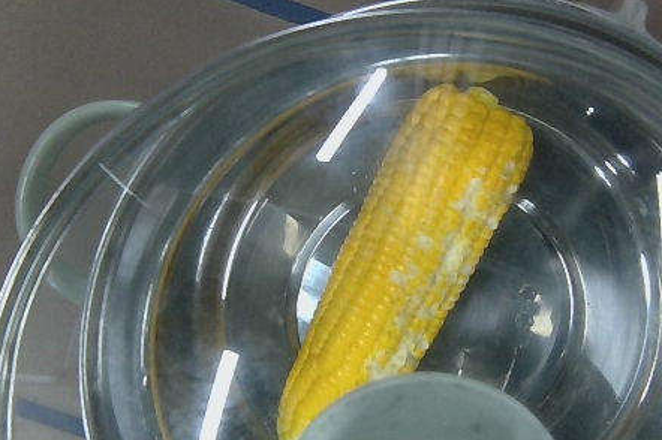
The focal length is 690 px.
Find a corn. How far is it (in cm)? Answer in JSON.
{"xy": [456, 162], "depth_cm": 24.7}
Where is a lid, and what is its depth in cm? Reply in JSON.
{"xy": [652, 303], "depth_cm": 26.7}
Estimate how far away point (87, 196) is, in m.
0.192
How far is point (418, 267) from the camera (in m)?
0.257
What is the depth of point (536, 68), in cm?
20.8
